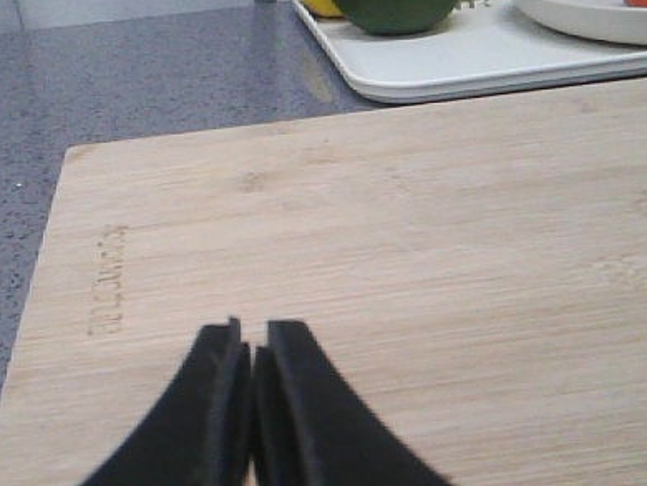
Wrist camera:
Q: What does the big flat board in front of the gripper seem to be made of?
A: Wood, possibly bamboo
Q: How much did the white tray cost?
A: Can't tell from a photo
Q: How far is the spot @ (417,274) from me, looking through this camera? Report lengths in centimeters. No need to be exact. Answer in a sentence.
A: The camera is 25 cm from the spot @ (417,274).
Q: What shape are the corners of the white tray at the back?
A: Rounded
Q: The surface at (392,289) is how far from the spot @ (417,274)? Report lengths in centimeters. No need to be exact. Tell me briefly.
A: Straight line: 1 cm.
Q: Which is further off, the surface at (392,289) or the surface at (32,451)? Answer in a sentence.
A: The surface at (392,289) sits farther back.
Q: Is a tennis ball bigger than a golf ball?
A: Yes, a tennis ball is clearly bigger than a golf ball.
